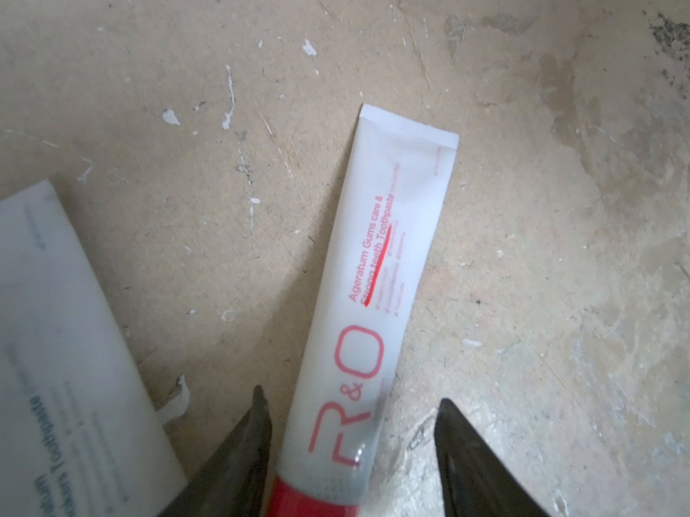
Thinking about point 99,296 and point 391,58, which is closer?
point 99,296

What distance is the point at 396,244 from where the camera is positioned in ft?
0.37

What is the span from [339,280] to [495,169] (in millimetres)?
104

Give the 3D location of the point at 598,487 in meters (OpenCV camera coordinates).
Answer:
(0.113, 0.095, 0.125)

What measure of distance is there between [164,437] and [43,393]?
35mm

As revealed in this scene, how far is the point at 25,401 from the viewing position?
86mm

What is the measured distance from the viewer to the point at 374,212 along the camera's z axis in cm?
11.6

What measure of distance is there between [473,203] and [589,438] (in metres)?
0.11

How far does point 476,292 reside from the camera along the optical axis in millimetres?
133

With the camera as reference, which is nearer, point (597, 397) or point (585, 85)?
point (597, 397)

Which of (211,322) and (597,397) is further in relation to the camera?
(597,397)

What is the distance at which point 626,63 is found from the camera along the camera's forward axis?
18.3 centimetres

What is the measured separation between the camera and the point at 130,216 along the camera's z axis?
11.4cm

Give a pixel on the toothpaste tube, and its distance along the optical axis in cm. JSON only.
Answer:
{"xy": [377, 278], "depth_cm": 11.0}

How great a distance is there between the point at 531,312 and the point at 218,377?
13.9cm

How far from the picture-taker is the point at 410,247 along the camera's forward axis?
0.377ft

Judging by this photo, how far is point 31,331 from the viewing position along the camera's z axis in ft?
0.30

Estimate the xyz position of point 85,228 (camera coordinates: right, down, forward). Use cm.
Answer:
(-9.6, -1.1, 11.2)

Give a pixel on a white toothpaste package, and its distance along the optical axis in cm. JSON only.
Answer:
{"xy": [36, 358], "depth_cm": 9.0}
